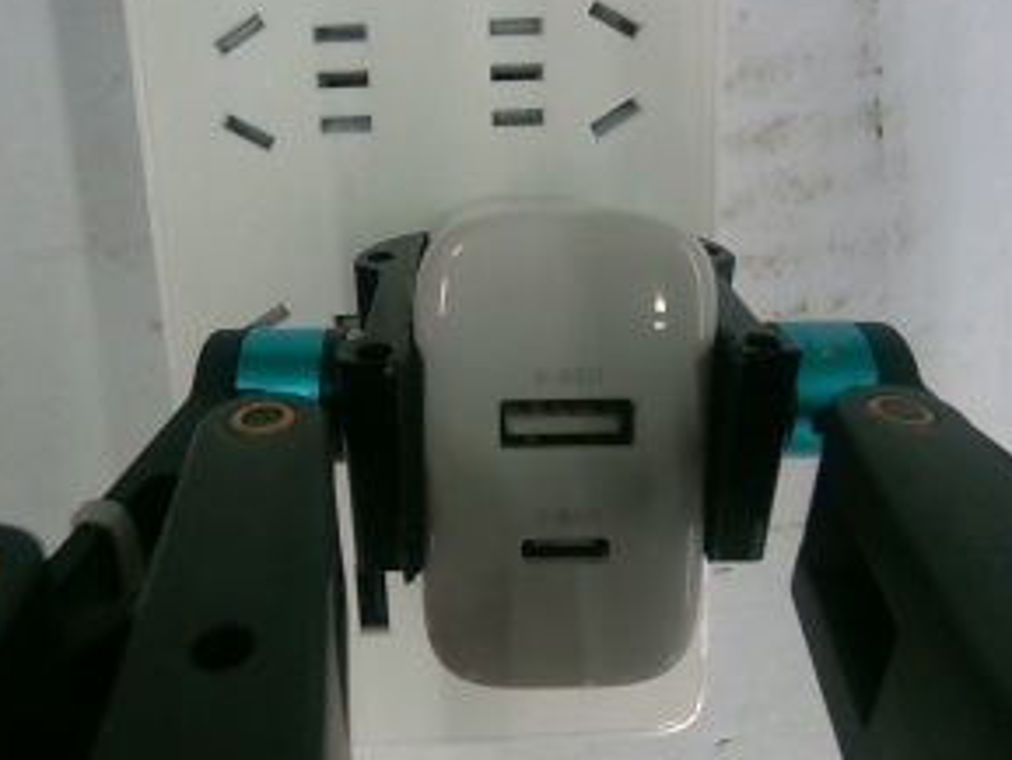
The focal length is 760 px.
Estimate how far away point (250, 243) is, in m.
0.116
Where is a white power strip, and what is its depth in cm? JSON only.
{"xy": [400, 68], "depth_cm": 11.1}
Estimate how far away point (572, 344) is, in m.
0.087
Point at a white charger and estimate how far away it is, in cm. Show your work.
Position in the image: (565, 295)
Edges: (565, 204), (565, 684)
Span in the image = 684 - 204 = 480 px
True span ≈ 5.9 cm
Depth = focal length * true span / span in the image = 760 * 5.9 / 480 = 9.3 cm
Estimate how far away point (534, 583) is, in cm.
9.3
